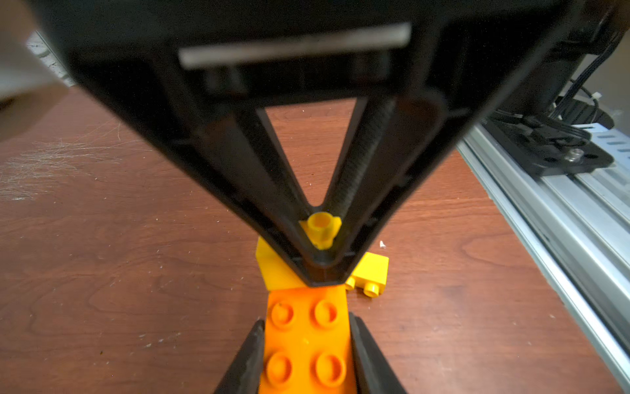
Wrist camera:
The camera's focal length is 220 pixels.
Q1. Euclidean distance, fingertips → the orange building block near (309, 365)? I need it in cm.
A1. 1.7

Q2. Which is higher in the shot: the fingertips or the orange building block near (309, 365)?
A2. the fingertips

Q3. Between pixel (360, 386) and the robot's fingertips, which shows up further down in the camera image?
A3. pixel (360, 386)

